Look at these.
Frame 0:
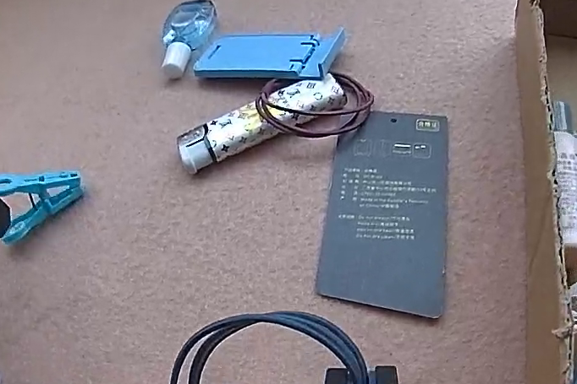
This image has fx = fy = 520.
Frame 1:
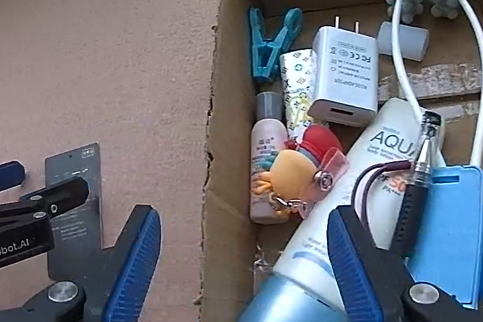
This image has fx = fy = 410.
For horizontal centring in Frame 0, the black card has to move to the left.
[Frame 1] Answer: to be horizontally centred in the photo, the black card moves right.
